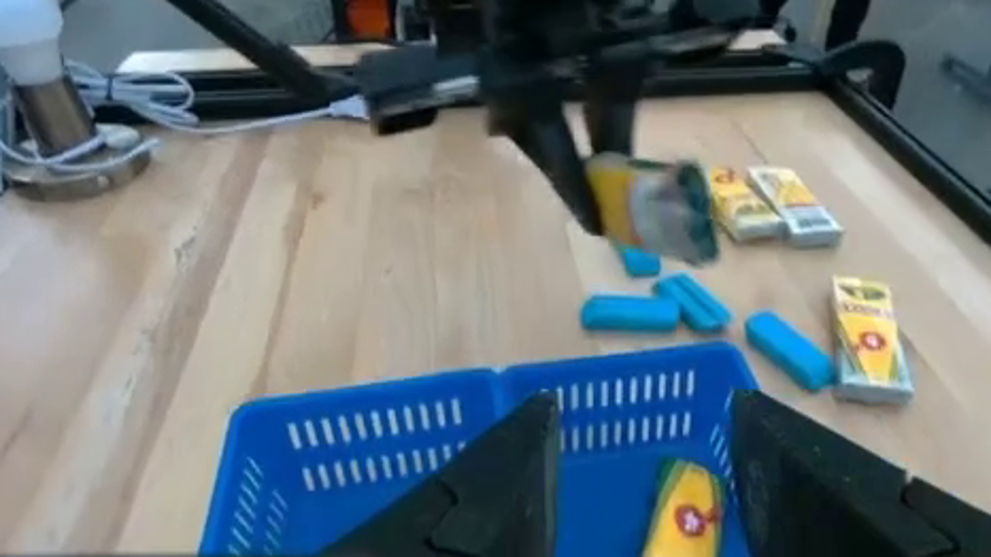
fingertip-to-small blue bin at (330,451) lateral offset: left by 12.3 cm
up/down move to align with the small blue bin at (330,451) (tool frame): down by 12.0 cm
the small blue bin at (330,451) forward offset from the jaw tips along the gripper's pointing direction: 17.2 cm
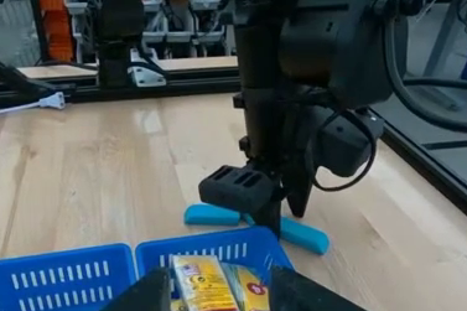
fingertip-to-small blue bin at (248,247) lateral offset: right by 4.7 cm
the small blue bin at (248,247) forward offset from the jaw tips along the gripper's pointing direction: 21.0 cm
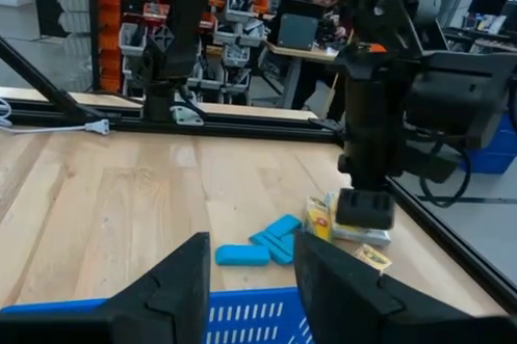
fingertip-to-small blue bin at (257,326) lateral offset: right by 2.2 cm
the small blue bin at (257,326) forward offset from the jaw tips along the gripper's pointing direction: 12.2 cm
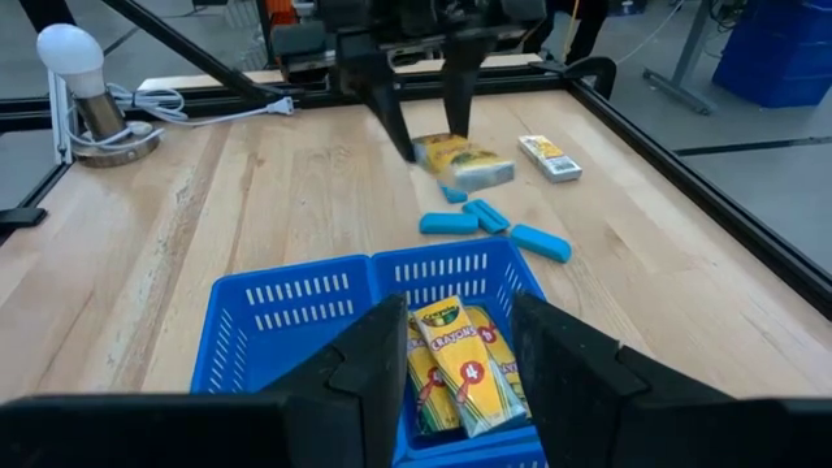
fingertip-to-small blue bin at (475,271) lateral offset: right by 3.7 cm
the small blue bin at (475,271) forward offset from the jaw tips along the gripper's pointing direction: 21.6 cm
